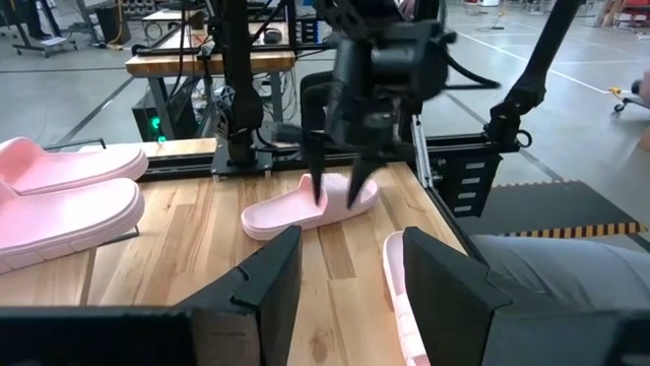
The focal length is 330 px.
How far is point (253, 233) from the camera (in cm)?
53.5
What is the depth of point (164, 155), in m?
0.752
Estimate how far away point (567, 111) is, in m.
3.401
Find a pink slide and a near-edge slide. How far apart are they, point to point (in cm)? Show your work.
Pink slide: at (287, 209), depth ≈ 57.3 cm
Near-edge slide: at (393, 267), depth ≈ 47.4 cm
Difference in the image plane ≈ 18.1 cm
Depth difference = 57.3 − 47.4 = 9.9 cm
Distance = √(difference in the image plane² + depth difference²) = √(18.1² + 9.9²) = 20.6 cm
